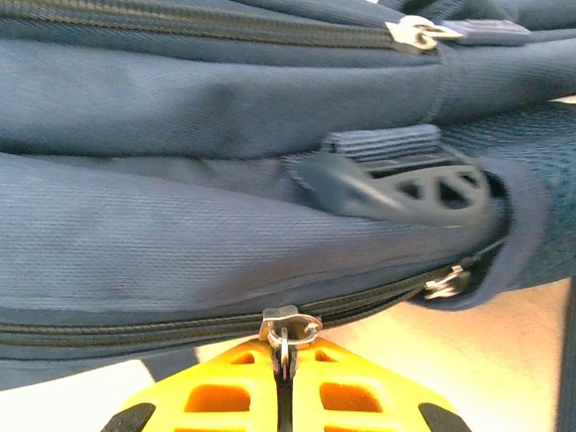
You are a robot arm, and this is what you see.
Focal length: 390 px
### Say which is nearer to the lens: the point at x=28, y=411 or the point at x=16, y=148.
The nearer one is the point at x=16, y=148.

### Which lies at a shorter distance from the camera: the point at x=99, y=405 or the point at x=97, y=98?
That would be the point at x=97, y=98.

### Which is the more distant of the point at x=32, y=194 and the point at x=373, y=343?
My answer is the point at x=373, y=343.

